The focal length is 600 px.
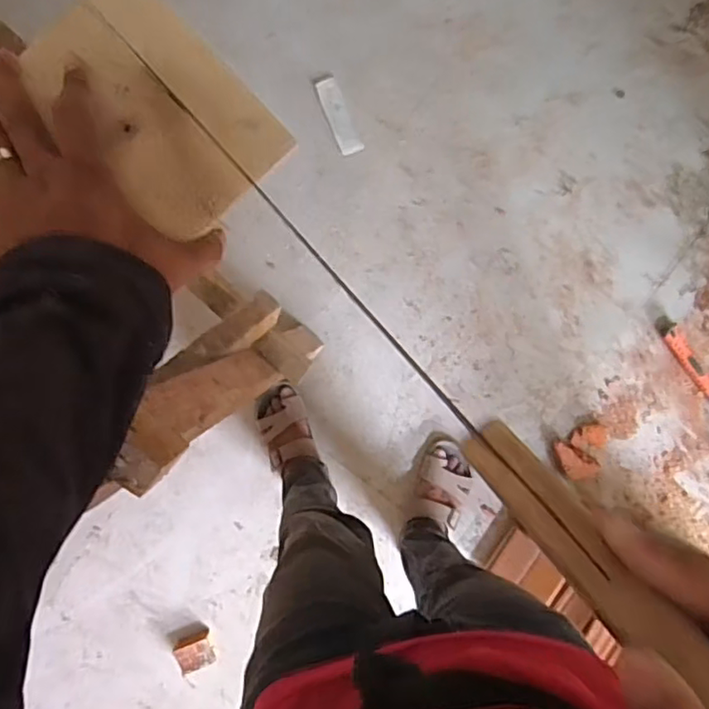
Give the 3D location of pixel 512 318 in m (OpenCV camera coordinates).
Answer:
(0.314, -0.072, 1.192)

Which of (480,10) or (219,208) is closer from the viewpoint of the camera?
(219,208)

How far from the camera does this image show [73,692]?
127.6 cm

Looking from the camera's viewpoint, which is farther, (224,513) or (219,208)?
(224,513)

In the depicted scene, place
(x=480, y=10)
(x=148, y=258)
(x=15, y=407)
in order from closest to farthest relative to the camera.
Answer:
(x=15, y=407), (x=148, y=258), (x=480, y=10)

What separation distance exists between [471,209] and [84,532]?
103.8 cm

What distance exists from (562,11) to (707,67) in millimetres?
308

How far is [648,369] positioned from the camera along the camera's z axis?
48.45 inches

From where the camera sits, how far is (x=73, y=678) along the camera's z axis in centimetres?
126.9

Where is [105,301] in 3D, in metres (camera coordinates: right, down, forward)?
(-0.127, -0.027, 0.306)

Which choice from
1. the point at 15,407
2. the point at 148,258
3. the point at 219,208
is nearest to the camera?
the point at 15,407

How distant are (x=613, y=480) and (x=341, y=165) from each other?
2.778 feet

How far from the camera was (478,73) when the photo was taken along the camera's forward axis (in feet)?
3.94

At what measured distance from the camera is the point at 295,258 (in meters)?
1.21

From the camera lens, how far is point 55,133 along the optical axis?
0.34m

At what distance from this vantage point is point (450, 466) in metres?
1.22

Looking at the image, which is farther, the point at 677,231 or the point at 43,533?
the point at 677,231

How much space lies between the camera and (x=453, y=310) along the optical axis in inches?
46.64

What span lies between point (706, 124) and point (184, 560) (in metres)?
1.39

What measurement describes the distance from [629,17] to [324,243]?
2.479 feet

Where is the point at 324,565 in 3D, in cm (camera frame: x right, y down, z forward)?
(-3.3, 23.1, 65.5)

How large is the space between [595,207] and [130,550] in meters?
1.20

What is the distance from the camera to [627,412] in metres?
1.23
